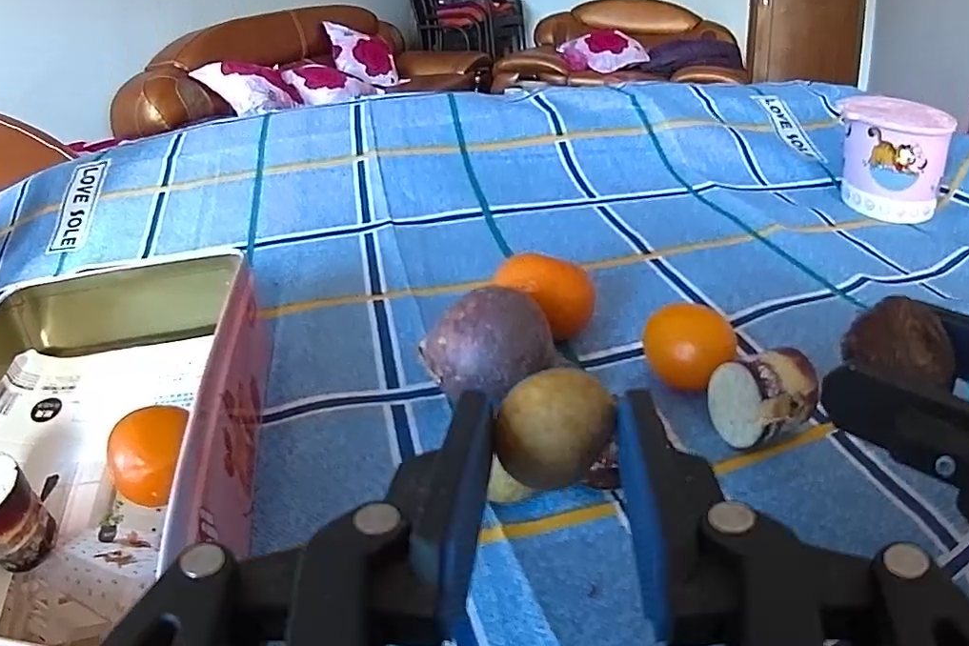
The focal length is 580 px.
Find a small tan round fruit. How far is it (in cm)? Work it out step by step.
Position in the image: (557, 415)
Endpoints: (513, 479), (589, 374)
Span in pixels = sqrt((589 - 513)**2 + (479 - 374)**2) = 130 px
Actual span ~ 2.7 cm
Distance from the camera = focal length * actual span / span in pixels = 580 * 2.7 / 130 = 12.0 cm
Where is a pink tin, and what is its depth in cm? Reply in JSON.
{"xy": [896, 140], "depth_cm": 37.2}
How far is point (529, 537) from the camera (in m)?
0.164
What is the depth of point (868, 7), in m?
3.557
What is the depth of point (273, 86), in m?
2.067
